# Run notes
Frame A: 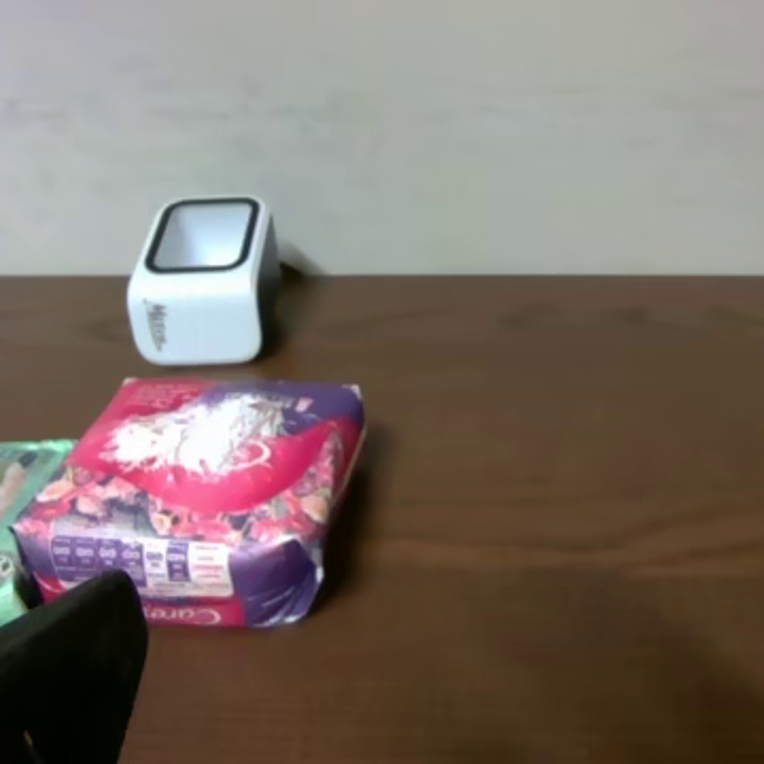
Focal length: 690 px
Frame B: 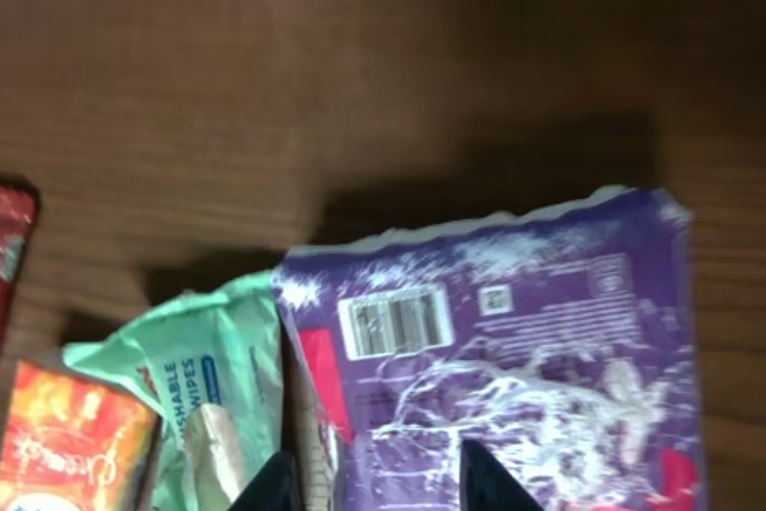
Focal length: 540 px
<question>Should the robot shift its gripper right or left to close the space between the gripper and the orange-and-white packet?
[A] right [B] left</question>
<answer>[B] left</answer>
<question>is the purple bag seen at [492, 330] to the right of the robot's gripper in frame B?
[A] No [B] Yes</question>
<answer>[B] Yes</answer>
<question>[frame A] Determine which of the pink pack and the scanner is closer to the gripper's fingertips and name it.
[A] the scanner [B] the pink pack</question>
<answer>[B] the pink pack</answer>
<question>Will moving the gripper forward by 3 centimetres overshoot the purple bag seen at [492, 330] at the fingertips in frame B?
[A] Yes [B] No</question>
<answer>[B] No</answer>
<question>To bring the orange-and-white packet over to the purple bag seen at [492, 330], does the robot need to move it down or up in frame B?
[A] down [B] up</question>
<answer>[B] up</answer>
